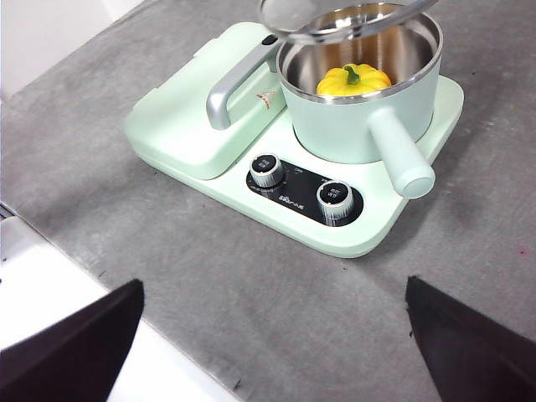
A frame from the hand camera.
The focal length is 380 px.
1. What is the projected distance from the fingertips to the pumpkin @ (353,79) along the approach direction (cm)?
Roughly 30.2 cm
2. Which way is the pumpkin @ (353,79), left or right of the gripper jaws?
Right
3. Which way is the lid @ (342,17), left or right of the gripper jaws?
Right
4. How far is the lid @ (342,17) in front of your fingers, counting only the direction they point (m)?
Roughly 0.340 m
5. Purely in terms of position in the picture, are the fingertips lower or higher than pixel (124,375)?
Higher
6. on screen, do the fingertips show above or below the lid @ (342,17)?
Below
